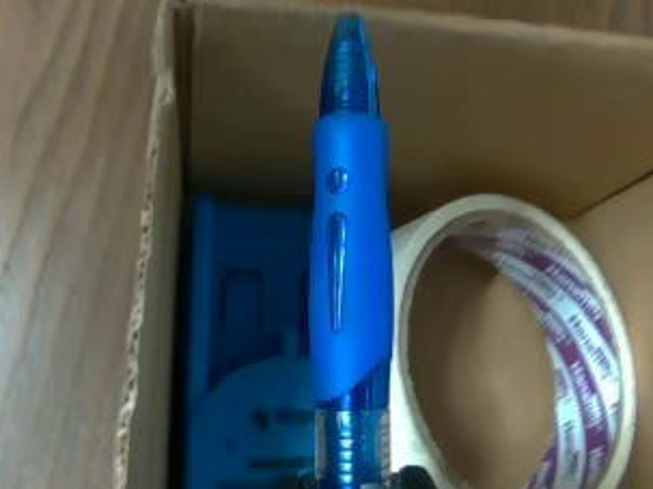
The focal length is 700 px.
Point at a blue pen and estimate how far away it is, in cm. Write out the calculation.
Location: (352, 233)
Endpoints: (311, 333), (391, 333)
Apparent size = 391 - 311 = 80 px
True size ≈ 1.0 cm
Distance from the camera = focal length × true size / apparent size = 700 × 1.0 / 80 = 8.8 cm
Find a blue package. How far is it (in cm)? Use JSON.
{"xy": [251, 438], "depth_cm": 17.1}
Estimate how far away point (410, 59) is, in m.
0.14
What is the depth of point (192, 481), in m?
0.17
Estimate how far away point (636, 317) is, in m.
0.20
